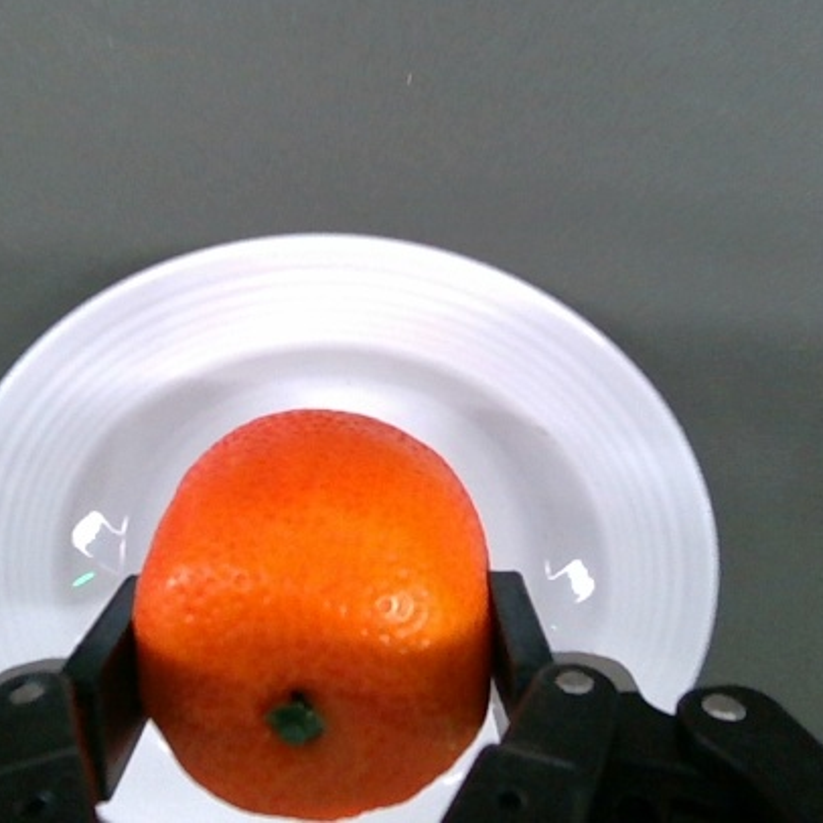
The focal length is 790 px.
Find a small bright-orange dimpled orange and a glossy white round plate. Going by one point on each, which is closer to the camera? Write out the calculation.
Small bright-orange dimpled orange: at (313, 609), depth ≈ 11.8 cm
Glossy white round plate: at (420, 337), depth ≈ 20.7 cm
Comparison: 11.8 < 20.7
Closer: small bright-orange dimpled orange
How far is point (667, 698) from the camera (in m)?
0.238
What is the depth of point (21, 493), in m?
0.219
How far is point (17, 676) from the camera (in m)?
0.116
